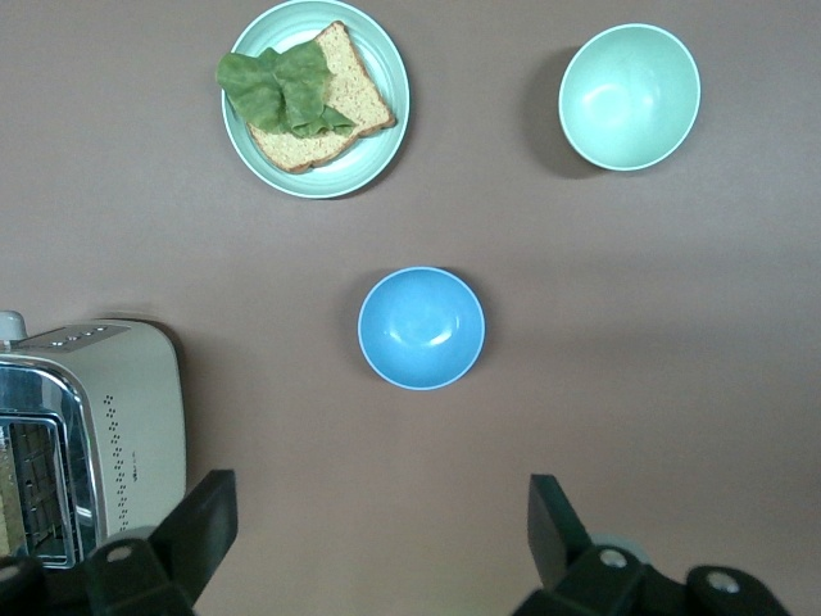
To grasp the blue bowl located at (x=420, y=315), the jaws have to slide right.
Only counting the approach direction, the blue bowl located at (x=420, y=315) is forward of the fingertip plane by 42cm.
To line up on the blue bowl located at (x=420, y=315), the camera view shows the gripper should go up.
